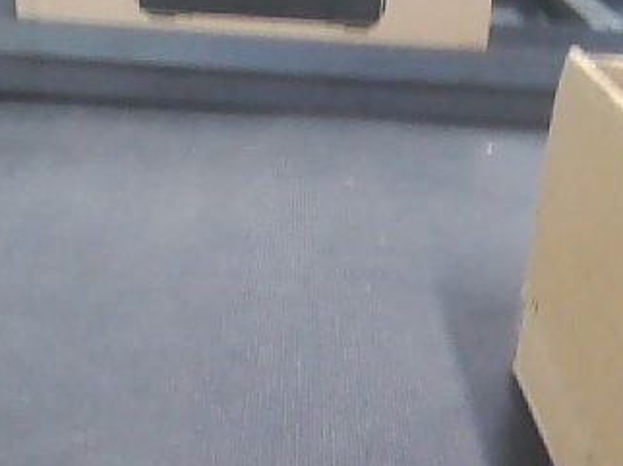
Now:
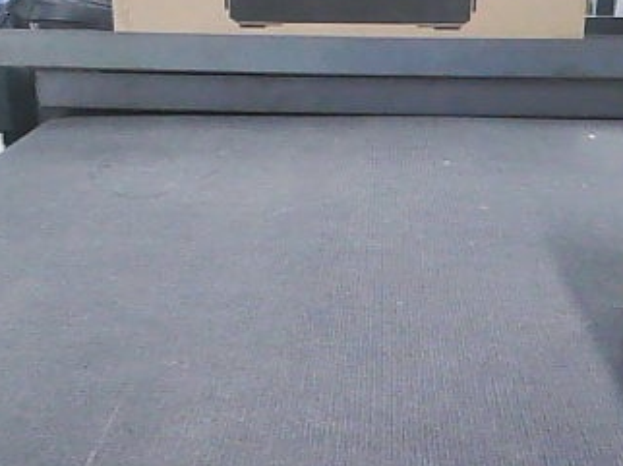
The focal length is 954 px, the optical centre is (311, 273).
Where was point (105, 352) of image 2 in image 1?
[13, 424]
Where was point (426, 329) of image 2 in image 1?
[320, 395]
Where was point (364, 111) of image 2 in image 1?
[273, 107]
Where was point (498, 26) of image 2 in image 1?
[406, 27]
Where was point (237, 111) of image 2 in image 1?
[145, 101]
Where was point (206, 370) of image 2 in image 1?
[111, 446]
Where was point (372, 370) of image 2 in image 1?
[268, 446]
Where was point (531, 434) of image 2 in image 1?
out of view
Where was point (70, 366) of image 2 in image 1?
out of view
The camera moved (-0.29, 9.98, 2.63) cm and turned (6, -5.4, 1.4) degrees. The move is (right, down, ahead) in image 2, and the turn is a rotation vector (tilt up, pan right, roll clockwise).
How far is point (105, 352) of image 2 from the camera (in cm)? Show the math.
In image 1: (13, 424)
Lens distortion: small
Without the rotation = (13, 424) rotated by (-6, 5.4, -1.4) degrees = (109, 530)
Shift in y = 530 - 352 = 178 px
Pixels from centre = 530 - 273 = 257 px
Depth = (focal length × move down - pixels from centre × move ahead) / shift = (954 × 9.98 - 257 × 2.63) / 178 = (9520.92 - 675.91) / 178 = 8845.01 / 178 = 49.7 cm
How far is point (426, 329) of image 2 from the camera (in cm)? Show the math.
In image 1: (320, 395)
Lens distortion: small
Without the rotation = (320, 395) rotated by (-6, 5.4, -1.4) degrees = (416, 498)
Shift in y = 498 - 329 = 169 px
Pixels from centre = 498 - 273 = 225 px
Depth = (focal length × move down - pixels from centre × move ahead) / shift = (954 × 9.98 - 225 × 2.63) / 169 = (9520.92 - 591.75) / 169 = 8929.17 / 169 = 52.8 cm
